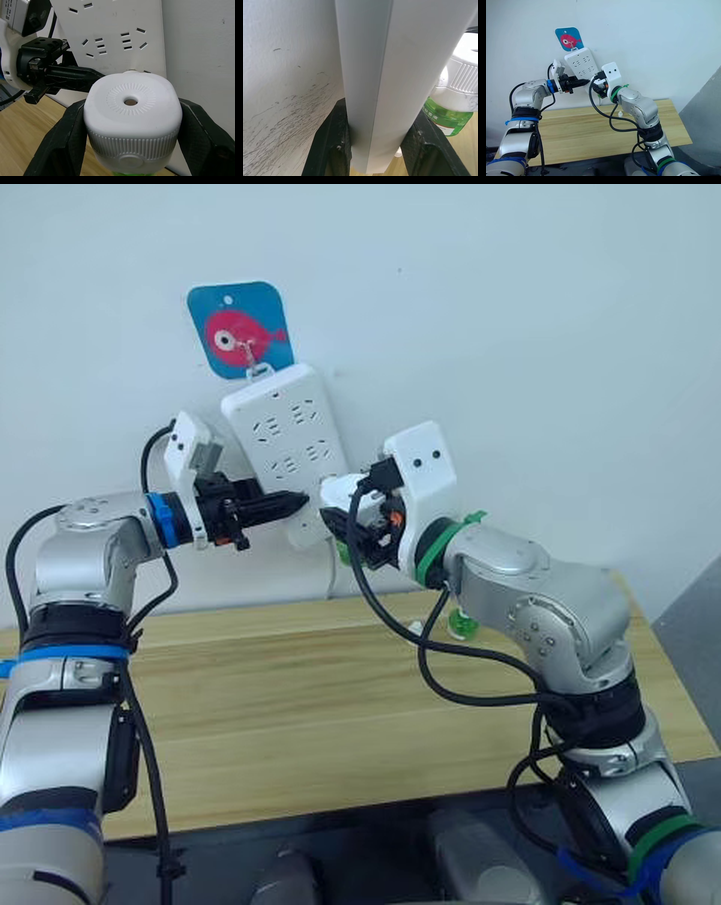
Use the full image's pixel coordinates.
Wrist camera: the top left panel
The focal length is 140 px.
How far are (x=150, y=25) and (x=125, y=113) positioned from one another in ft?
0.254

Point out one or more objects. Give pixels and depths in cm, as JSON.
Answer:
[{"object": "mosquito repellent heater", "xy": [133, 113], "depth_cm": 7.6}]

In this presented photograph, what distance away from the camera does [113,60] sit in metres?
0.136

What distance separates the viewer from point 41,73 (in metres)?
0.142

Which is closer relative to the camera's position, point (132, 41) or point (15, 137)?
point (132, 41)

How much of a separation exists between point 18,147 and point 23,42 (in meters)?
0.398

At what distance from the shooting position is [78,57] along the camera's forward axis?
140 mm

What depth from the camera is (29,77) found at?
0.146 m

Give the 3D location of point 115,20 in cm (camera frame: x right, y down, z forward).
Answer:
(-0.2, -5.4, 11.5)

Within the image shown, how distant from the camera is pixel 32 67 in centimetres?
14.1

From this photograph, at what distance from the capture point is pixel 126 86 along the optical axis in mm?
94

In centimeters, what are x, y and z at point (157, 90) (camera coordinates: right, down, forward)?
(2.5, 0.2, 8.8)

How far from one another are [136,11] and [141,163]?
104 millimetres

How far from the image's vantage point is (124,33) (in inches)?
4.77

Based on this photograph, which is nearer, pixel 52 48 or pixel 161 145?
pixel 161 145

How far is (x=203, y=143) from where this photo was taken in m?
0.062

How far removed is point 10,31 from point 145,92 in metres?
0.138
